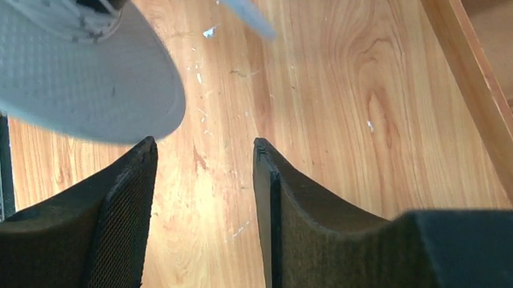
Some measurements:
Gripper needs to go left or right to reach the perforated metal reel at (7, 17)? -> Left.
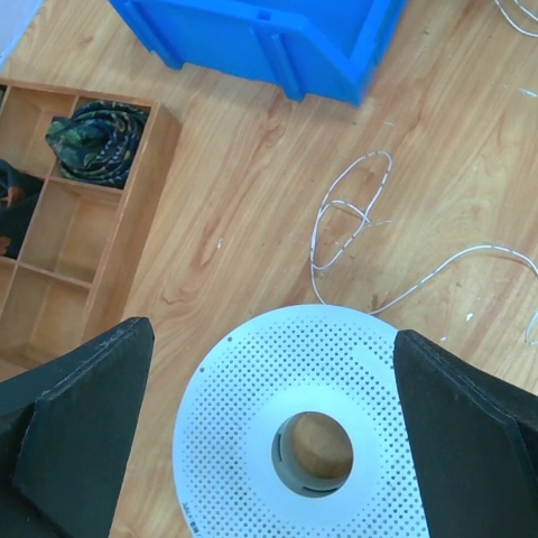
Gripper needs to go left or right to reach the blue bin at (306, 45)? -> Right.
